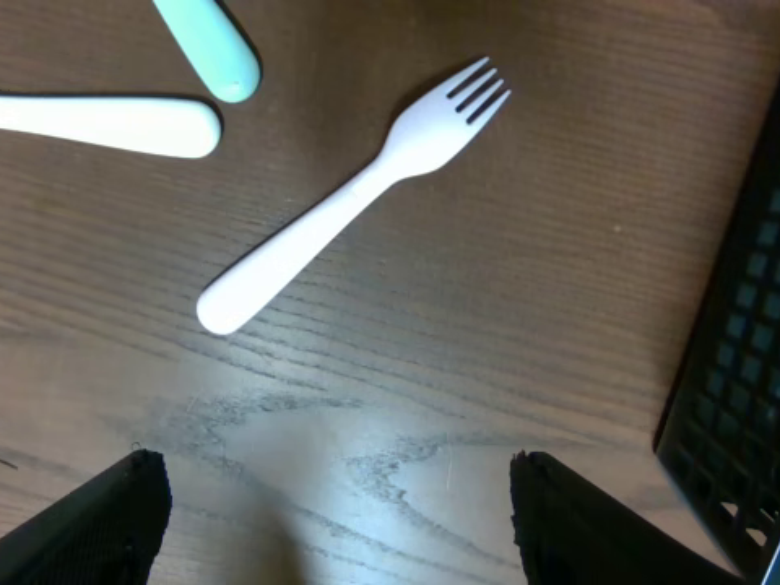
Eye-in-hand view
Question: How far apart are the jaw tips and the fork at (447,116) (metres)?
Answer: 0.156

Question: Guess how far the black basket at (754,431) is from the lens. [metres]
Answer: 0.184

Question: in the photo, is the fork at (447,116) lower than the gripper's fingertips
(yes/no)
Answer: no

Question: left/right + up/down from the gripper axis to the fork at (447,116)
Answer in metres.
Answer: 0.044 right, 0.044 up

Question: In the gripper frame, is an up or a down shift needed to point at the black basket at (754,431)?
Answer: down

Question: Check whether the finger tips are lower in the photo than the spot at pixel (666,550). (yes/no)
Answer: no

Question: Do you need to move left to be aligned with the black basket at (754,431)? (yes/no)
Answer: no

